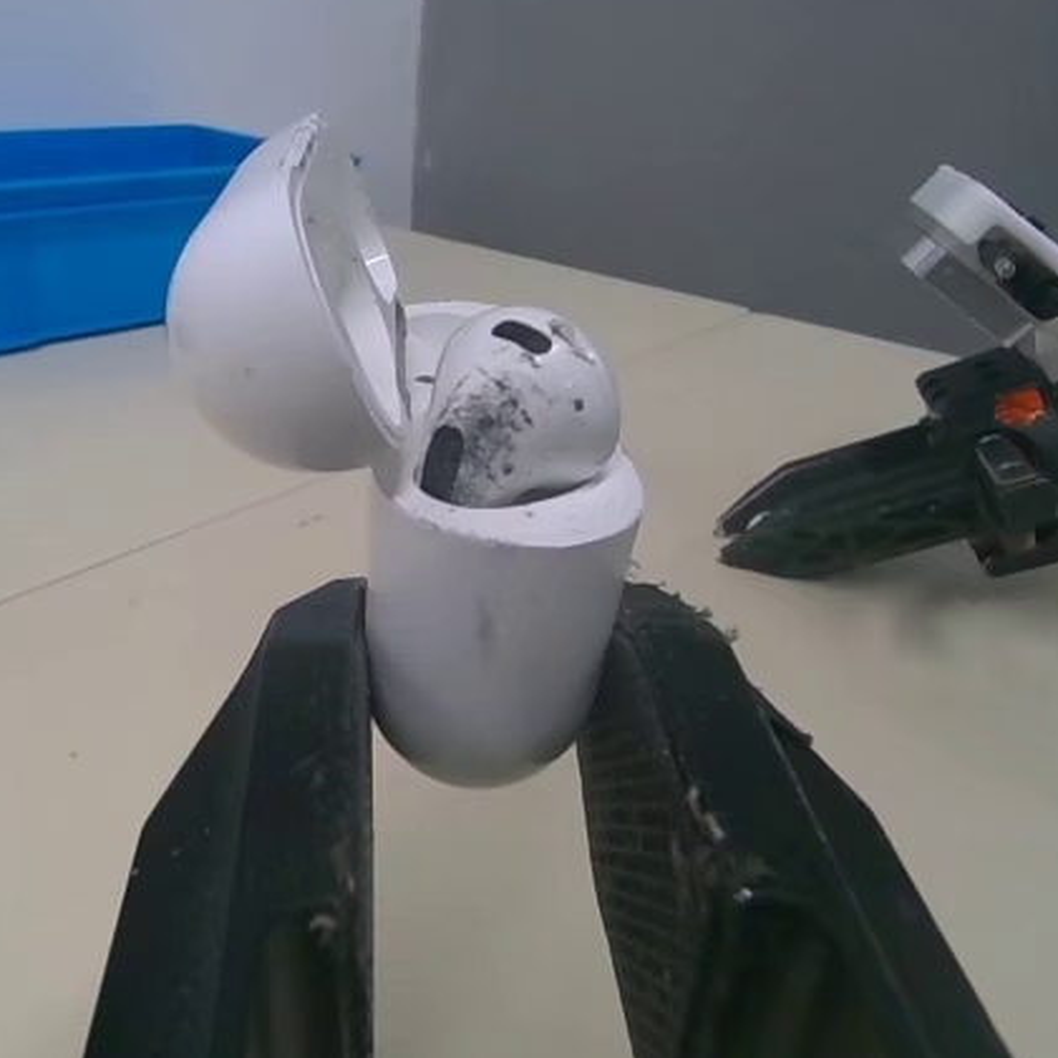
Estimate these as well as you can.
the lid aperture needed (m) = 0.018
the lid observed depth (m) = 0.065
